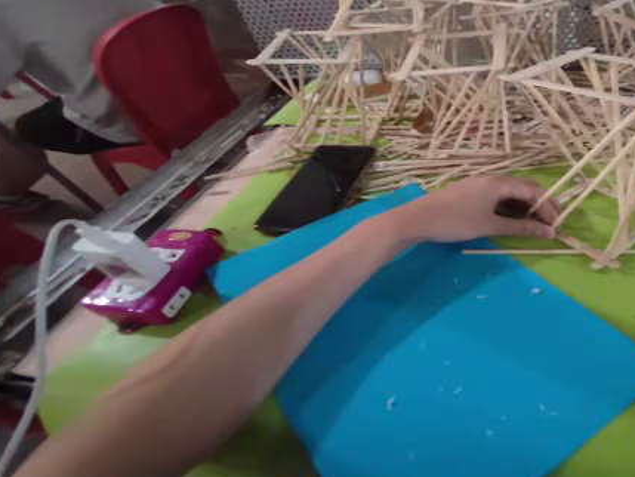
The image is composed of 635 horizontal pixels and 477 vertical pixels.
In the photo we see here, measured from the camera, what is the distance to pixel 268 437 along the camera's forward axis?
344 mm

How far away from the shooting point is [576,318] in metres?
0.31

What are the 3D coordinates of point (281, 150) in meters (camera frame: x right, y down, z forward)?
(-0.044, -0.142, 0.591)

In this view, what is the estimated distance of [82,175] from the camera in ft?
8.10

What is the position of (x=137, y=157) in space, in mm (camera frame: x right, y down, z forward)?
(-538, -346, 1637)

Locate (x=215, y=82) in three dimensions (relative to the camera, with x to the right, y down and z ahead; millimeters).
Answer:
(-349, -716, 1687)

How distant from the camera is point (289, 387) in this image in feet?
1.14

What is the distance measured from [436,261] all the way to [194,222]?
26.0 cm

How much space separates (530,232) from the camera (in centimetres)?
36.9

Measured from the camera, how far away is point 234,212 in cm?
51.7

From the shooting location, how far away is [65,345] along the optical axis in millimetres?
452

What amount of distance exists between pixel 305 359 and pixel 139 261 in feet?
0.52

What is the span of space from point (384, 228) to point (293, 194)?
63.9 centimetres

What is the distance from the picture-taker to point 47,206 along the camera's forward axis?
2253mm

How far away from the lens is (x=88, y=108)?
135.2cm
